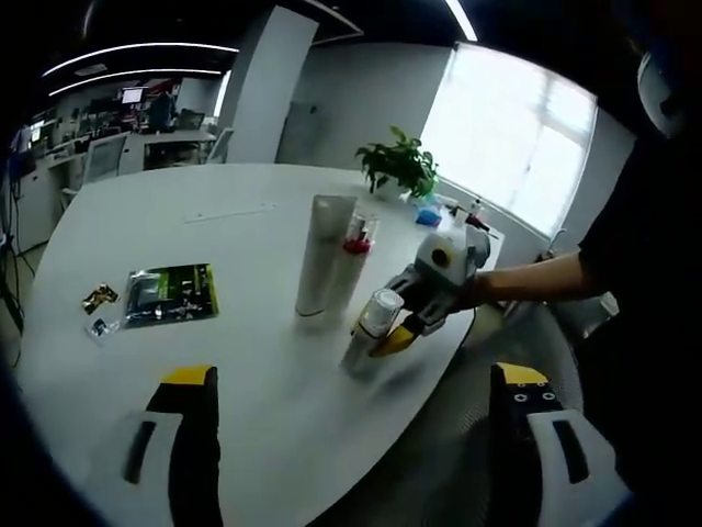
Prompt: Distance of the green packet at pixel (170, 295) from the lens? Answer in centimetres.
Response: 26.1 centimetres

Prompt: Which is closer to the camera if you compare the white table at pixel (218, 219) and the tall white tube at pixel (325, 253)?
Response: The tall white tube

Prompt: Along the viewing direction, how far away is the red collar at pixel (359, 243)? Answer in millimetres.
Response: 284 millimetres

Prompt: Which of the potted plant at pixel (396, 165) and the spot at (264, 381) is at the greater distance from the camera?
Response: The potted plant at pixel (396, 165)

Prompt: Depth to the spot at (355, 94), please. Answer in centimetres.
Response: 261.8 centimetres

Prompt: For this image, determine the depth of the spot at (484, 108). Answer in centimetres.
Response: 181.4 centimetres

